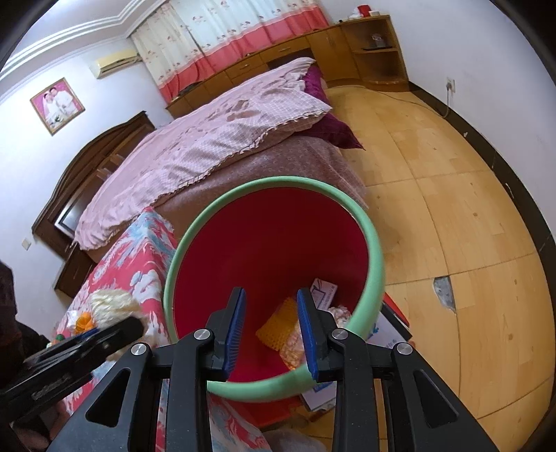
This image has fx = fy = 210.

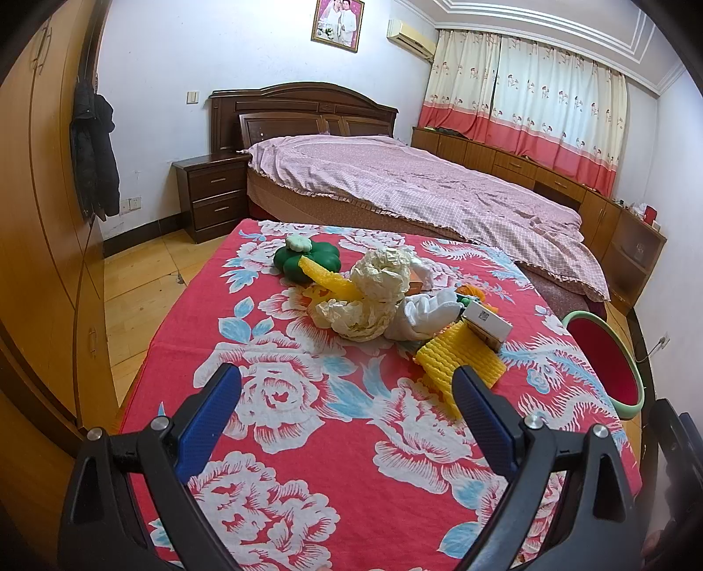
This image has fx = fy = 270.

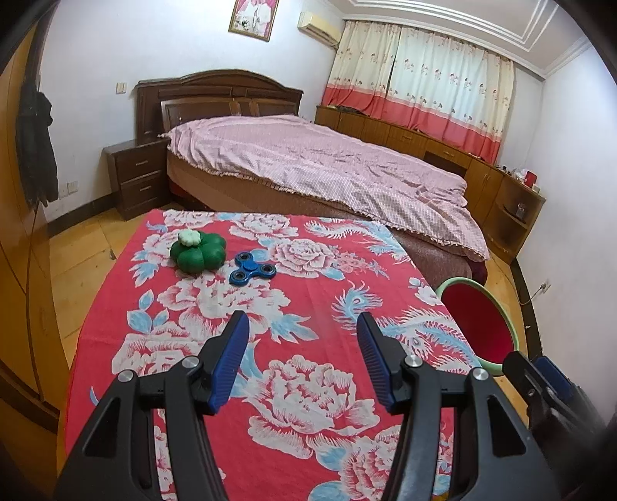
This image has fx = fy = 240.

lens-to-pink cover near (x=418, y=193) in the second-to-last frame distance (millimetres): 986
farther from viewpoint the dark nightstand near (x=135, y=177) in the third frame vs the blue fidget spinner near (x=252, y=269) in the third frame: dark nightstand
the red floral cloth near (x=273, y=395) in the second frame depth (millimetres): 215
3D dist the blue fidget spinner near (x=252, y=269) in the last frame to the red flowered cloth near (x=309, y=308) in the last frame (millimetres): 104
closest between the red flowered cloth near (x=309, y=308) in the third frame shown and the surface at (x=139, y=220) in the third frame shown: red flowered cloth near (x=309, y=308) in the third frame shown
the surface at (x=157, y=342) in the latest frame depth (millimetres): 228
